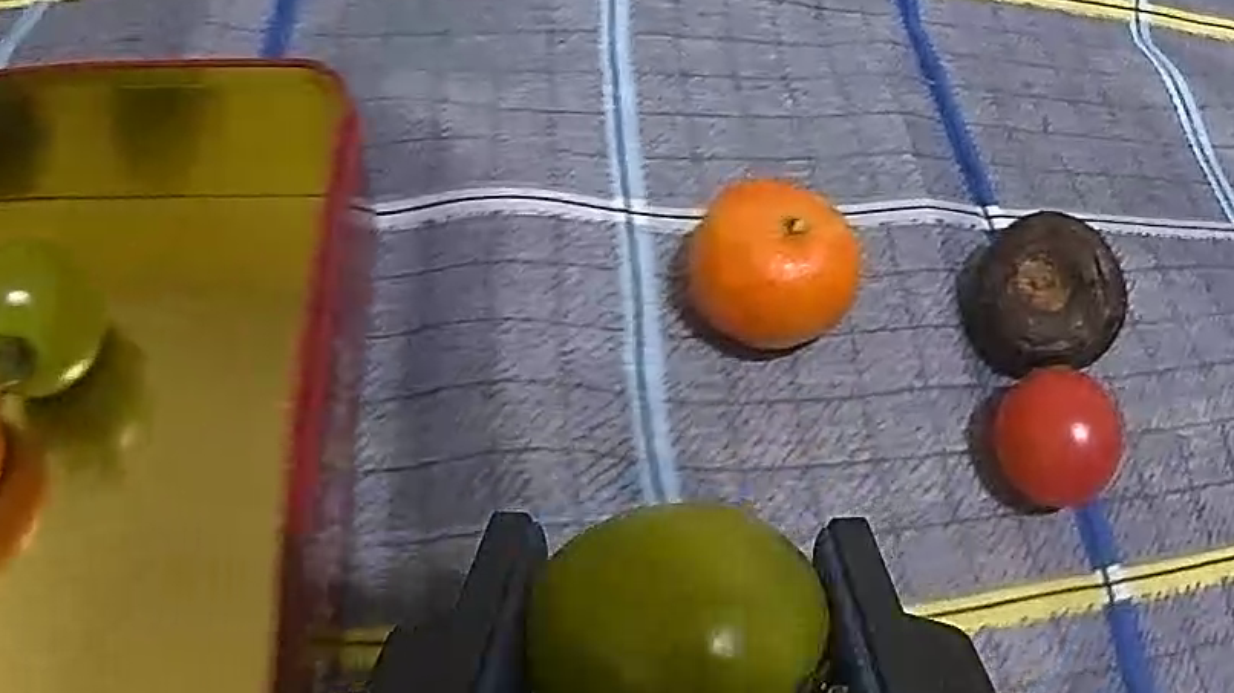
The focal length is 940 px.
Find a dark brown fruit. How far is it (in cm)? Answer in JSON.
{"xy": [1043, 289], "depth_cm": 21.7}
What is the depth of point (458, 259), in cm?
22.4
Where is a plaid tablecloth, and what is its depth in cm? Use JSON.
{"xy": [1205, 120], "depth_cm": 30.0}
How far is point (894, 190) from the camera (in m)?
0.258
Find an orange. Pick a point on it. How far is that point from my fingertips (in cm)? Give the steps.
Where the fingertips would meet: at (672, 541), depth ~ 13.1 cm
Orange: at (773, 262), depth ~ 20.2 cm
Ahead = object depth - fingertip depth = 20.2 - 13.1 = 7.1 cm
Right of the fingertips ~ 2.2 cm
Down from the fingertips ~ -4.2 cm
Straight-line distance = sqrt(ahead**2 + right**2 + down**2) = sqrt(7.1**2 + 2.2**2 + (-4.2)**2) = 8.5 cm
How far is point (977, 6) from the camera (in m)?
0.317
